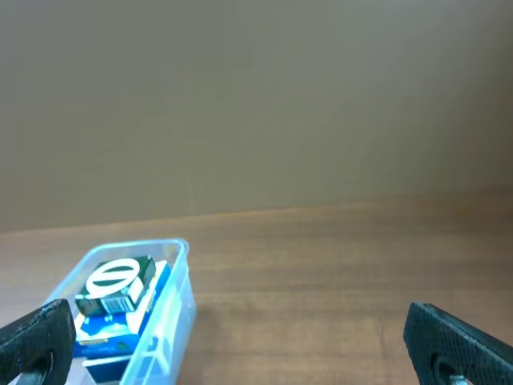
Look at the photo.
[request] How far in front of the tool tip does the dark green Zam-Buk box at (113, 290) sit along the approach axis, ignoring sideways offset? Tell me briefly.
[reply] 20.1 cm forward.
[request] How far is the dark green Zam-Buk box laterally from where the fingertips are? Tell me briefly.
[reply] For the dark green Zam-Buk box: 13.7 cm left.
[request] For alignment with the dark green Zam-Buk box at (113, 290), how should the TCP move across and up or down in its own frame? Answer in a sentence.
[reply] Shift 13.7 cm left and 16.3 cm down.
